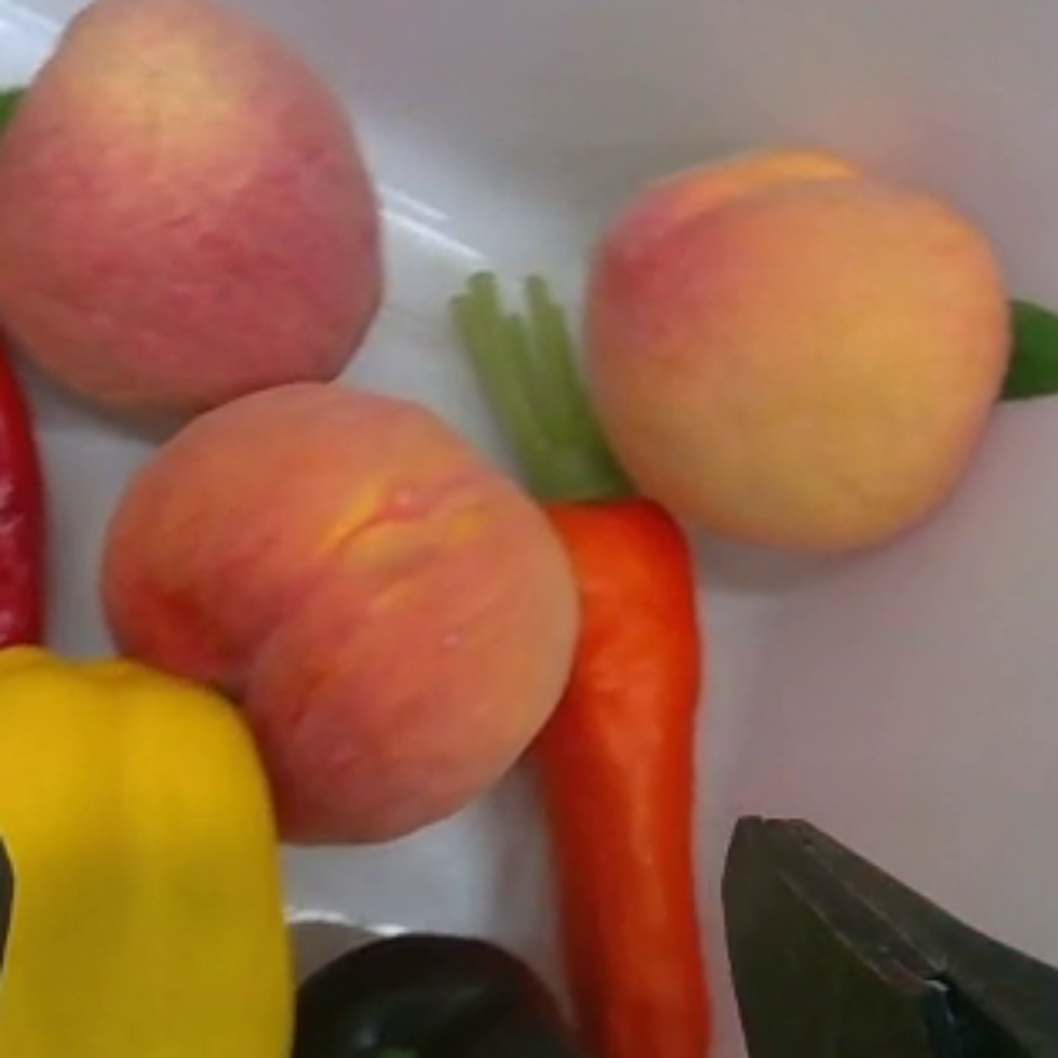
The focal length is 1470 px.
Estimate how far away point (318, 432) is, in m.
0.233
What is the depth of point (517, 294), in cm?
31.5
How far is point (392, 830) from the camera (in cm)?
24.0
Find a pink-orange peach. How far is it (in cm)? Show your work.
Position in the image: (796, 304)
Edge pixels: (588, 291), (993, 407)
Size in pixels = √((993 - 588)² + (407 - 291)²) = 421 px
Actual size ≈ 7.4 cm
Distance from the camera = focal length · actual size / size in pixels = 1470 · 7.4 / 421 = 25.8 cm
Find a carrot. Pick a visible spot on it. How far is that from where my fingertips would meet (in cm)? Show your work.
Where the fingertips would meet: pixel (367, 847), depth ≈ 14.9 cm
Carrot: pixel (618, 732), depth ≈ 27.4 cm
Ahead = object depth - fingertip depth = 27.4 - 14.9 = 12.5 cm
Right of the fingertips ≈ 4.1 cm
Down from the fingertips ≈ -0.6 cm
Straight-line distance = √(ahead² + right² + down²) = √(12.5² + 4.1² + (-0.6)²) = 13.2 cm
